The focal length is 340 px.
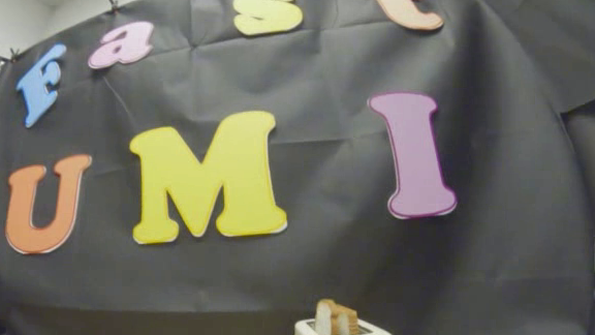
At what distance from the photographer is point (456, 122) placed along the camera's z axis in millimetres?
707

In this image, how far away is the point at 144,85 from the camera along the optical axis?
2.794 ft

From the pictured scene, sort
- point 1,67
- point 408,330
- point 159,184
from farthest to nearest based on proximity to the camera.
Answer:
1. point 1,67
2. point 159,184
3. point 408,330

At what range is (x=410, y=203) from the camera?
0.66 metres

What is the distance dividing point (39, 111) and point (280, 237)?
0.90 meters

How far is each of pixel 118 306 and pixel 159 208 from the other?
0.27 metres

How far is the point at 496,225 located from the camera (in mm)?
647

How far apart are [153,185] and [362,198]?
456 millimetres

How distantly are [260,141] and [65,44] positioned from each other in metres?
0.92

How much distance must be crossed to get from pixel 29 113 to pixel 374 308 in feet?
3.94

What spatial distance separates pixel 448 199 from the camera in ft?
2.16

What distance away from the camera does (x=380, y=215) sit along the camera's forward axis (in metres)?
0.66

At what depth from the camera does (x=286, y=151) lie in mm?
728

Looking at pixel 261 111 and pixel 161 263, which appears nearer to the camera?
pixel 161 263

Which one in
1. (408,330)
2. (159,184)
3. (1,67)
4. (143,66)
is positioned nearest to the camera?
(408,330)

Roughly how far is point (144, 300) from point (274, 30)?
84.2 cm

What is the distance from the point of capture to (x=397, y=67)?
771 millimetres

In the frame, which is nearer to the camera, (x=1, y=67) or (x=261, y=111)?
(x=261, y=111)

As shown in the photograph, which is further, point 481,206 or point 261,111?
point 261,111

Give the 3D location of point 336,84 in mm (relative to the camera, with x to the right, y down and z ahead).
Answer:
(97, -226, 784)

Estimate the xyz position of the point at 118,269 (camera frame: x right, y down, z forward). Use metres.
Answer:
(-0.401, 0.243, 0.653)

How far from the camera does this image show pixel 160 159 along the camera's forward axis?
0.75 metres

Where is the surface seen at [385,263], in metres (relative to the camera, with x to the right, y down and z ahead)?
(0.182, 0.201, 0.642)
